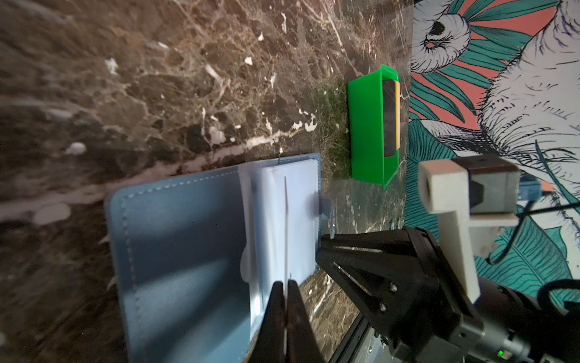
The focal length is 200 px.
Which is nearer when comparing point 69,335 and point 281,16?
point 69,335

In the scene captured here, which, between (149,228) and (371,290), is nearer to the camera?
(149,228)

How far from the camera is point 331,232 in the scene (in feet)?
0.628

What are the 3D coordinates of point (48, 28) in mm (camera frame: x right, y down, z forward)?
(-74, -43, 63)

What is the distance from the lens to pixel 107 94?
0.247 feet

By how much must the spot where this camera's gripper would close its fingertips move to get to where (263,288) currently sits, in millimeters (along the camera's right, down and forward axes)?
(-13, 19, 41)

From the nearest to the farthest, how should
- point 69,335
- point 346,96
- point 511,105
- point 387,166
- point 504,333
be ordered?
point 69,335
point 504,333
point 346,96
point 387,166
point 511,105

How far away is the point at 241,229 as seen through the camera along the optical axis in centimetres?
11.8

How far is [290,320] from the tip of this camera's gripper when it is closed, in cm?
2.6

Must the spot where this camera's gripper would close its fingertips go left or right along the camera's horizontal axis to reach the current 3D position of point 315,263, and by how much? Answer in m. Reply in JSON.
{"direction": "right", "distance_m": 0.031}

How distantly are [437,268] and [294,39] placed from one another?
0.666ft

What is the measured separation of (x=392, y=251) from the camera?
18.2 cm

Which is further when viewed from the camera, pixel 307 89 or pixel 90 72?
pixel 307 89

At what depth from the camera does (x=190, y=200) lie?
9.0cm

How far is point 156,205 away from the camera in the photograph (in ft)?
0.256

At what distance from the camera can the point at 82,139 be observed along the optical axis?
0.232 ft

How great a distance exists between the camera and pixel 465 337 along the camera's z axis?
0.123m

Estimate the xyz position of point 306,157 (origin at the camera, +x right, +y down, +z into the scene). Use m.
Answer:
(0.019, -0.014, 0.175)

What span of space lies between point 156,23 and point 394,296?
0.712ft

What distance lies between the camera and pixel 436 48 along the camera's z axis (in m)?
0.629

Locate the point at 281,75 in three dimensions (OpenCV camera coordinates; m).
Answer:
(-0.002, -0.069, 0.151)

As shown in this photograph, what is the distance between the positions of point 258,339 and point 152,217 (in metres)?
0.055

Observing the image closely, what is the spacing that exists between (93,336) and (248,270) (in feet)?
0.225

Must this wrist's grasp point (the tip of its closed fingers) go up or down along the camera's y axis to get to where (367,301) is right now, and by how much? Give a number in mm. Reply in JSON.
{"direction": "down", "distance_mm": 51}

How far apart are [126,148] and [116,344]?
0.073 m

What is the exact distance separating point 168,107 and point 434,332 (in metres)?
0.200

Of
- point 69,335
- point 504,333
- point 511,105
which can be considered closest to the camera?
point 69,335
